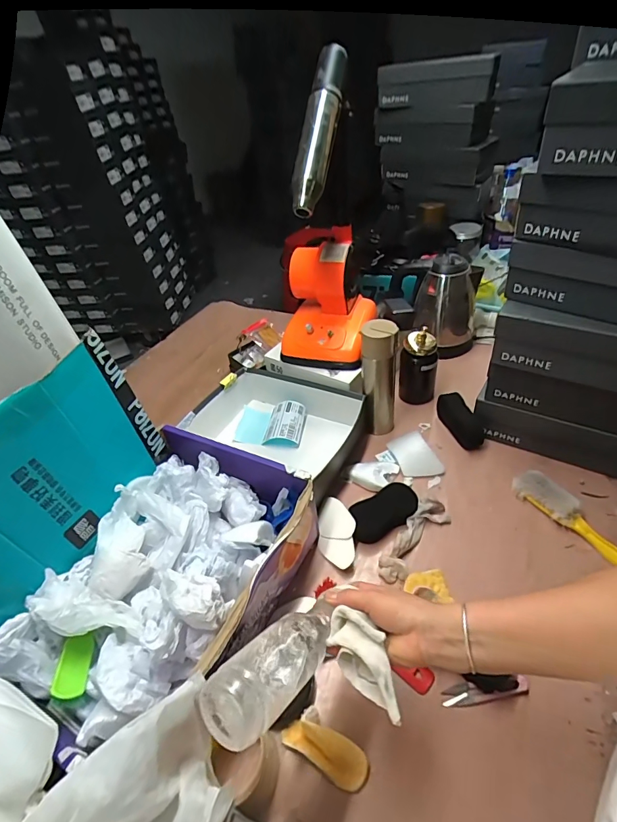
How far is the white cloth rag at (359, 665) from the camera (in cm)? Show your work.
Endpoints: (336, 607), (400, 724)
Physical span ≈ 12.9 cm
Span in pixels = √((400 − 336)² + (724 − 607)²) = 133 px
Focal length ≈ 420 px
Distance from the camera = focal length × physical span ÷ span in pixels = 420 × 12.9 ÷ 133 = 40.7 cm
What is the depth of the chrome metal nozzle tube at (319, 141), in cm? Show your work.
Endpoints: (337, 44), (300, 217)
Physical span ≈ 27.3 cm
Span in pixels = √((337 − 300)² + (217 − 44)²) = 177 px
Distance from the camera = focal length × physical span ÷ span in pixels = 420 × 27.3 ÷ 177 = 64.8 cm
